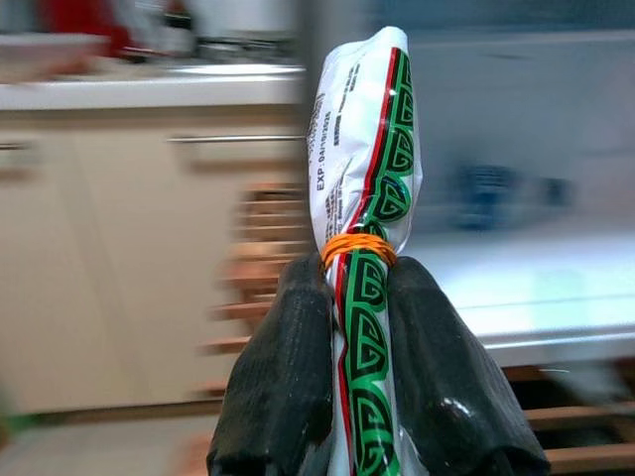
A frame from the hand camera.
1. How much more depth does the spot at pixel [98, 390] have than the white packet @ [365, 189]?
80.6cm
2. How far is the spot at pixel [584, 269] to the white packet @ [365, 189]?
35.8cm
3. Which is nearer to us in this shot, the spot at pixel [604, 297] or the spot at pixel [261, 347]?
the spot at pixel [261, 347]
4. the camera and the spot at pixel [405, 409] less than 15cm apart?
yes
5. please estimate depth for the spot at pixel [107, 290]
78.7cm
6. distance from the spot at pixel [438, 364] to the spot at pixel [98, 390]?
103.8cm
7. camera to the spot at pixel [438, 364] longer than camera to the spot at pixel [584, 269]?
no
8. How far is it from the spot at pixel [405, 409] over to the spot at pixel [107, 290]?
84.6cm
